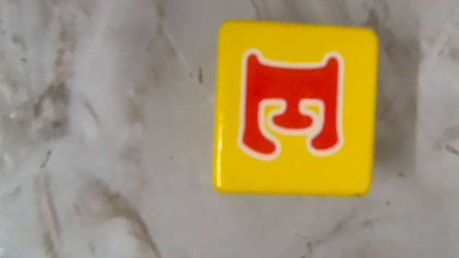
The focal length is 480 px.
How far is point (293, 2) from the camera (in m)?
0.10
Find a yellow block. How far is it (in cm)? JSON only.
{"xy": [294, 73], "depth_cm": 8.4}
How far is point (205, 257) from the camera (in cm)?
10.3
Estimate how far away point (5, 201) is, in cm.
9.9
